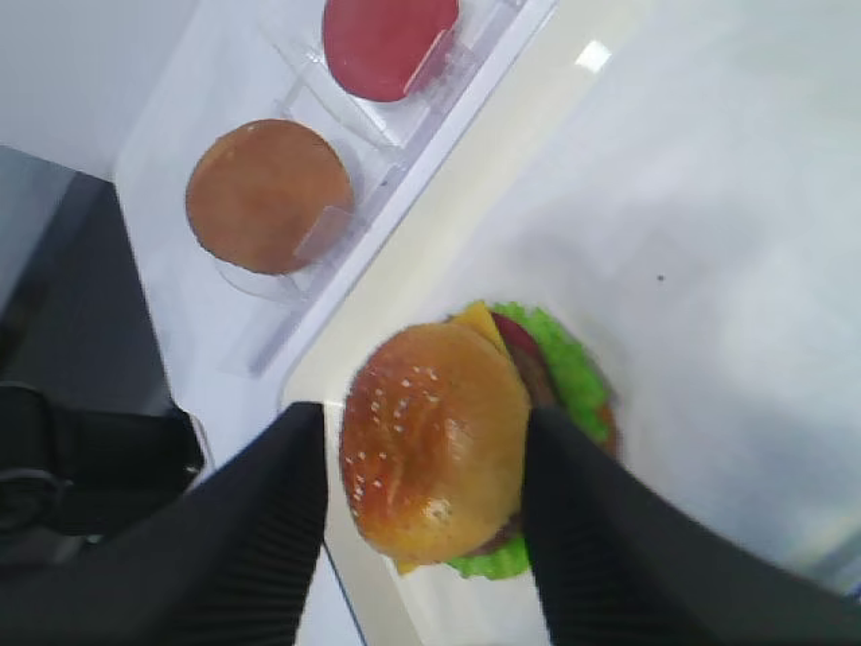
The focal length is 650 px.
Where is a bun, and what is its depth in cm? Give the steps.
Pixel: (437, 403)
Edges: (420, 563), (445, 324)
Span in the image = √((445 − 420)² + (563 − 324)²) = 240 px
True span ≈ 9.0 cm
Depth = focal length × true span ÷ span in the image = 650 × 9.0 ÷ 240 = 24.4 cm
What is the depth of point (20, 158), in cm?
97.6
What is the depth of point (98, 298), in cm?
71.4
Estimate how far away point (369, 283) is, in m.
0.37
